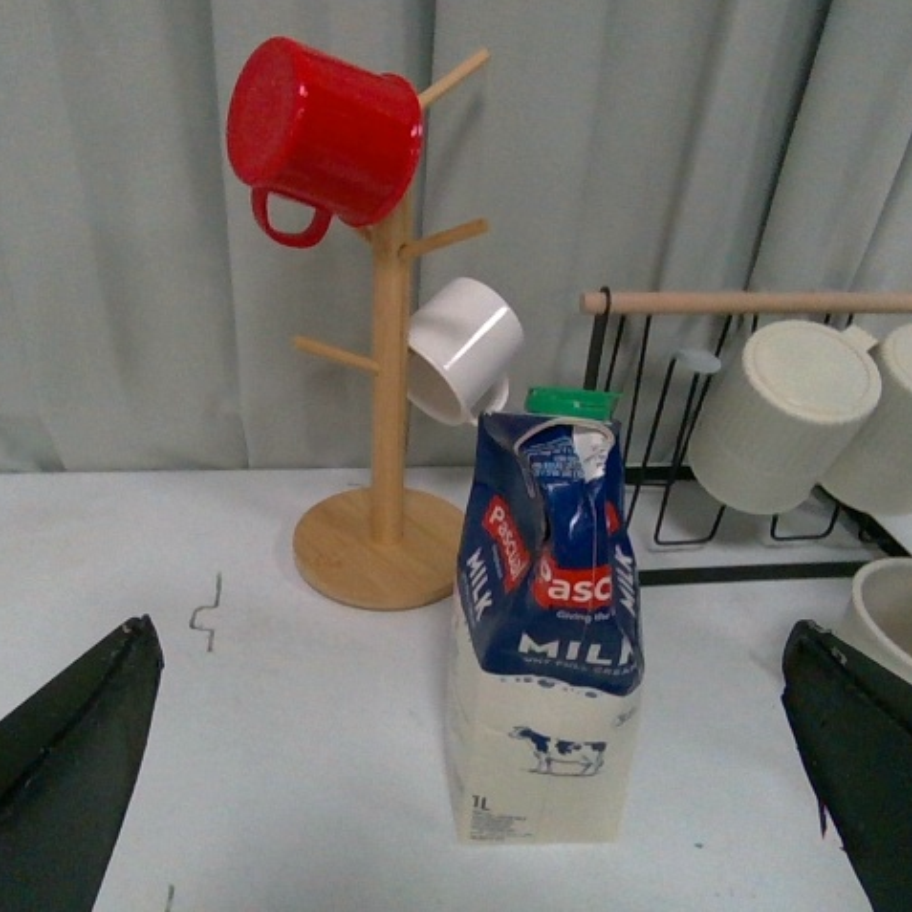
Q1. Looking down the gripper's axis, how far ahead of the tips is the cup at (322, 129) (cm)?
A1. The fingertips would draw even with the cup at (322, 129) after a forward move of 27.8 centimeters.

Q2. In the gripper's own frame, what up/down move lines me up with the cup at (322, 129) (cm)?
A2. The TCP, moving up or down in the gripper's frame to center on the cup at (322, 129), needs to go 3.1 centimeters up.

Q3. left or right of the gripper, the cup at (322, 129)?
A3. To reach the cup at (322, 129), the hand has to go left.

